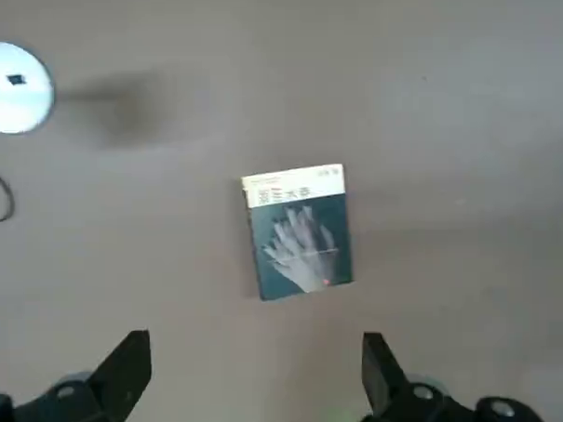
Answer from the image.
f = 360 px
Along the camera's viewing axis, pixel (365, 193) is 62 cm out.
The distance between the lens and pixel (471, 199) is 63 cm.
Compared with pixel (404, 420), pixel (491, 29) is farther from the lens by 50 cm.
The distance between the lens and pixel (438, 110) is 60 cm.
